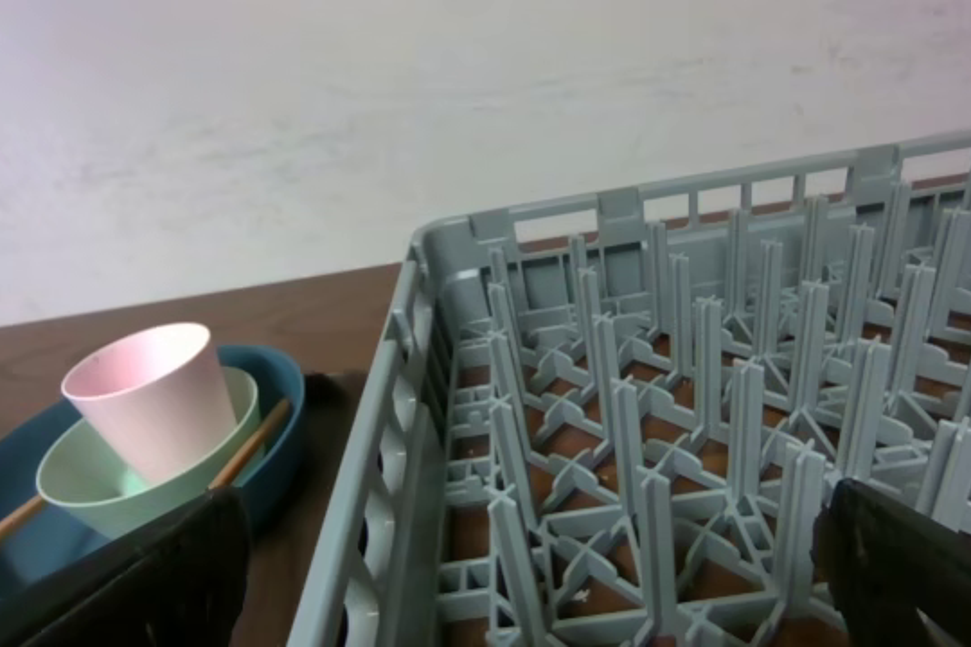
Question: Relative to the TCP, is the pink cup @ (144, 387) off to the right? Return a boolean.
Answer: False

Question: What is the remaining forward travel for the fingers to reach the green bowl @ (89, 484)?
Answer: It's 19.5 centimetres.

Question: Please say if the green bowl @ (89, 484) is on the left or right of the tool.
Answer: Should be left.

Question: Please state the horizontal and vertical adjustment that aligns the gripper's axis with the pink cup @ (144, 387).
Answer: The sideways and vertical offset from the gripper's axis to the pink cup @ (144, 387) is 20.0 centimetres to the left and 8.6 centimetres down.

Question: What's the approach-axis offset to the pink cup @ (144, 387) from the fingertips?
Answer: The pink cup @ (144, 387): 18.8 centimetres.

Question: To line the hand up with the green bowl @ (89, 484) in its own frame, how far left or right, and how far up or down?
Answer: It's 25.8 centimetres to the left and 15.7 centimetres down.

